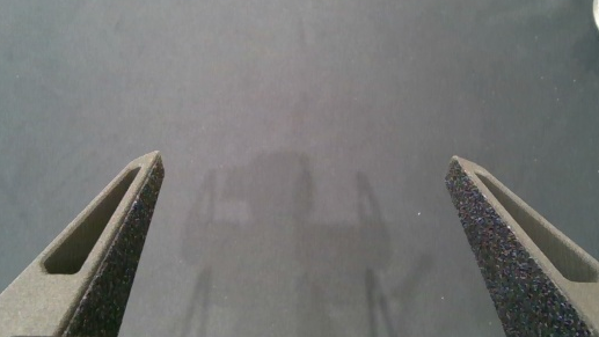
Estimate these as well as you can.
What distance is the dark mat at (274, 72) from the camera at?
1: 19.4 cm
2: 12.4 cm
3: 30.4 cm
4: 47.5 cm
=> 3
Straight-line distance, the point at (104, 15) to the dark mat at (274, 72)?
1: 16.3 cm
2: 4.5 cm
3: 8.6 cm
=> 1
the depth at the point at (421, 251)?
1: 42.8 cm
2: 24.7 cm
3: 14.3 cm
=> 2
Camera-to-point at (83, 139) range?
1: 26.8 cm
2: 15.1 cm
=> 1
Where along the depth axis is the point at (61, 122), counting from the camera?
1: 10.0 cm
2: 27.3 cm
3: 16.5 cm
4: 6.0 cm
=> 2
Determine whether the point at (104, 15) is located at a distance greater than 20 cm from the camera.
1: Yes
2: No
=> 1
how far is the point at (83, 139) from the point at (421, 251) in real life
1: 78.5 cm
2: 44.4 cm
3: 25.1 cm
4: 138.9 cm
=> 3
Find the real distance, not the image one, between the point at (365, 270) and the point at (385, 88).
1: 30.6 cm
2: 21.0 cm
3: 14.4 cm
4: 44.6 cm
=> 3
